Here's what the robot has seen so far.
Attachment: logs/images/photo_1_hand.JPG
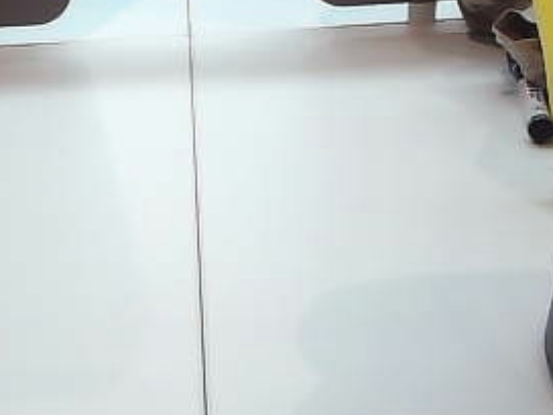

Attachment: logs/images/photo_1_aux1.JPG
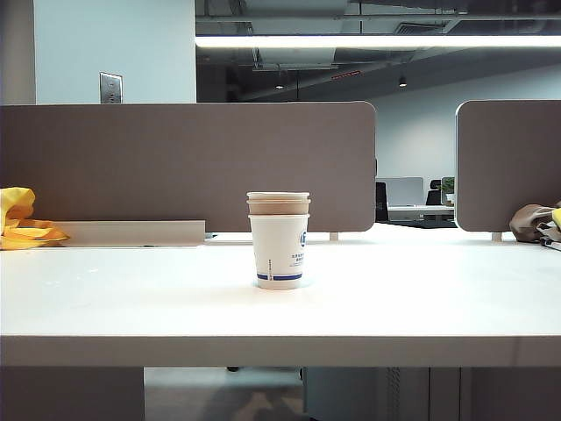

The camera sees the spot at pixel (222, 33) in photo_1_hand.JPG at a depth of eighty-one centimetres.
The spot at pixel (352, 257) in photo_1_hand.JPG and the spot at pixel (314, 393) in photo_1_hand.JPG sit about eleven centimetres from each other.
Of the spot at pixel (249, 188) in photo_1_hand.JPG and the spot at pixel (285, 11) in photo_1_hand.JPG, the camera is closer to the spot at pixel (249, 188) in photo_1_hand.JPG.
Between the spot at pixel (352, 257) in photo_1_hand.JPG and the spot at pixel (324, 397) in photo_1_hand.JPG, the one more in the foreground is the spot at pixel (324, 397) in photo_1_hand.JPG.
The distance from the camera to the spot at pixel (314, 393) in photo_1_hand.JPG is forty centimetres.
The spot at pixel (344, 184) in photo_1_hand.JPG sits fifty-six centimetres from the camera.
